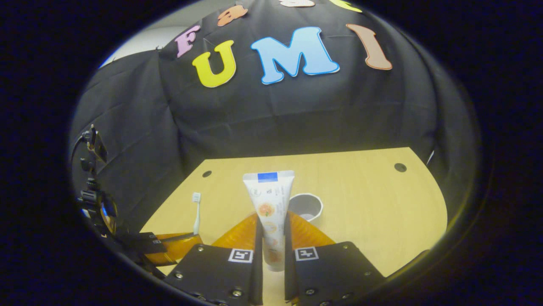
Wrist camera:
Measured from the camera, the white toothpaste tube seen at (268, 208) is 11.8 cm away.
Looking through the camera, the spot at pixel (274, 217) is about 11.8 cm away.
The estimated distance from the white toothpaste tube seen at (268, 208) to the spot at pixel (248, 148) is 67.5 cm.
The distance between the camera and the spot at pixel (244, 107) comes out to 65.4 cm.
